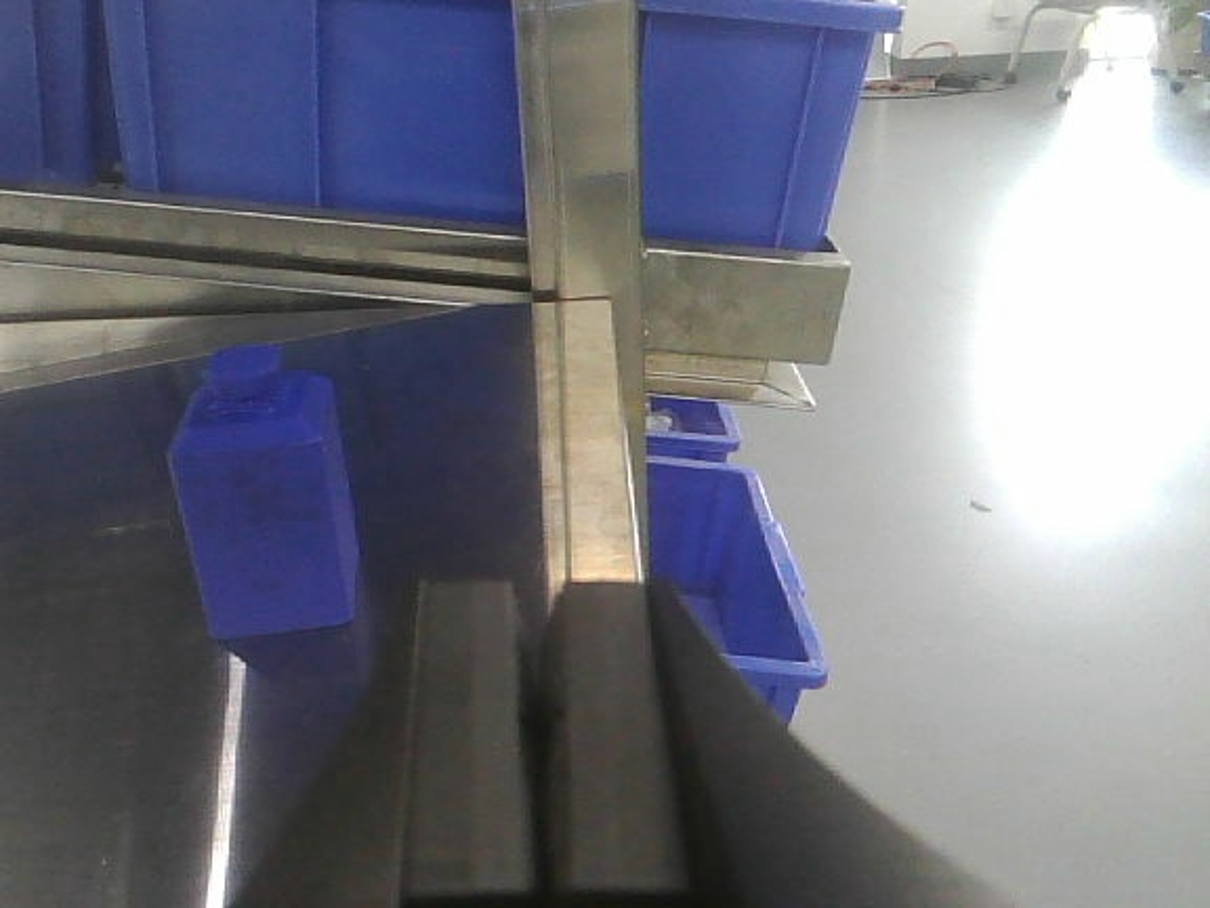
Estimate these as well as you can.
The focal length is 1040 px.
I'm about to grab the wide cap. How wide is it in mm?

21 millimetres.

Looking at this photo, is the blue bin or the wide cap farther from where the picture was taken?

The blue bin.

